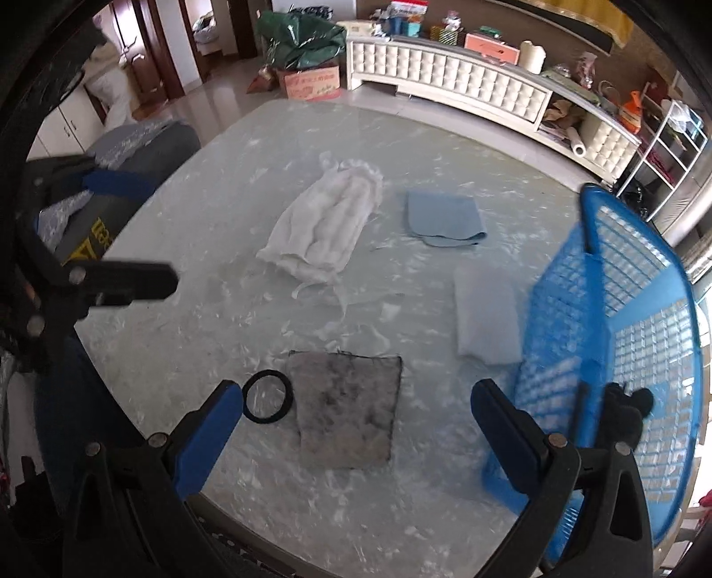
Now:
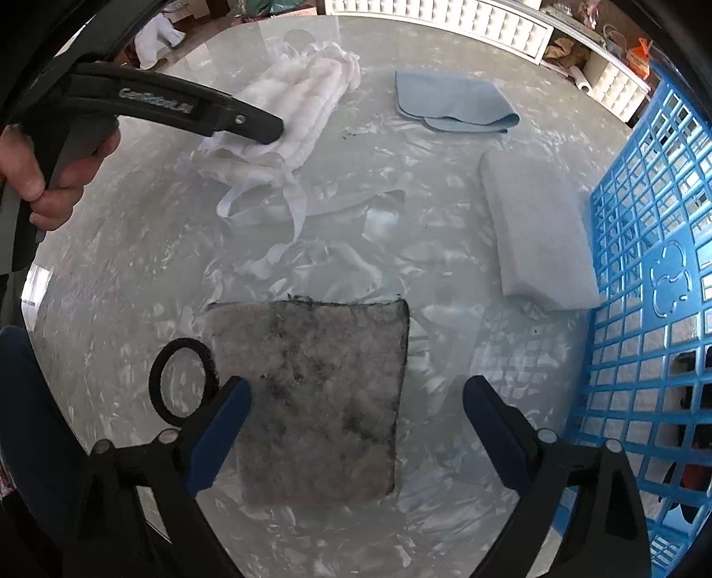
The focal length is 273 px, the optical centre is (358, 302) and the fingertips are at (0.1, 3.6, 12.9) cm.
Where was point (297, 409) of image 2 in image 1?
[340, 410]
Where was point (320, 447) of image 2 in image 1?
[351, 431]
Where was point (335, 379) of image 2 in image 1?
[363, 396]
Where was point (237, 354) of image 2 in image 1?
[307, 380]
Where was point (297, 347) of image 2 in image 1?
[342, 378]
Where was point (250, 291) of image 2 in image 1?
[313, 346]
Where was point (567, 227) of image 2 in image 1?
[502, 314]
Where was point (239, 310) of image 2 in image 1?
[310, 355]
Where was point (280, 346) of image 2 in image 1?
[333, 377]
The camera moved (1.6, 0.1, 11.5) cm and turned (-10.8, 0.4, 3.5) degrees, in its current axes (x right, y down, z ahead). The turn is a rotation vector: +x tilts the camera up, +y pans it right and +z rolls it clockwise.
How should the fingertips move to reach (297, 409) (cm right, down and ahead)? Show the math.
Match in image 1: (340, 410)
Lens distortion: small
Without the rotation = (340, 410) rotated by (10.8, -0.4, -3.5) degrees = (344, 355)
Disparity in y = 355 − 409 = -54 px
Pixels from centre = 355 − 302 = 53 px
Depth = (focal length × move down − pixels from centre × move ahead) ÷ disparity = (273 × 0.1 − 53 × 11.5) ÷ (-54) = (27.3 − 609.5) ÷ (-54) = -582.2 ÷ (-54) = 10.8 cm
Right of the camera ≈ -2.6 cm
Down from the camera ≈ 4.6 cm
From the fingertips = (right, down, depth) − fingertips = (-2.6, 4.6, 10.8) − (0.1, 3.6, 12.9) = (-2.7, 1.0, -2.1) cm
Would the fingertips close on that exact spot? maybe
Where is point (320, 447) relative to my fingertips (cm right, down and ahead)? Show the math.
Match in image 1: (351, 431)
Lens distortion: large, but it mostly cancels out here
Without the rotation = (351, 431) rotated by (10.8, -0.4, -3.5) degrees = (355, 373)
Disparity in y = 373 − 447 = -74 px
Pixels from centre = 373 − 302 = 71 px
Depth = (focal length × move down − pixels from centre × move ahead) ÷ disparity = (273 × 0.1 − 71 × 11.5) ÷ (-74) = (27.3 − 816.5) ÷ (-74) = -789.2 ÷ (-74) = 10.7 cm
Right of the camera ≈ -1.7 cm
Down from the camera ≈ 6.4 cm
From the fingertips = (right, down, depth) − fingertips = (-1.7, 6.4, 10.7) − (0.1, 3.6, 12.9) = (-1.8, 2.8, -2.2) cm
Would the fingertips close on that exact spot? no
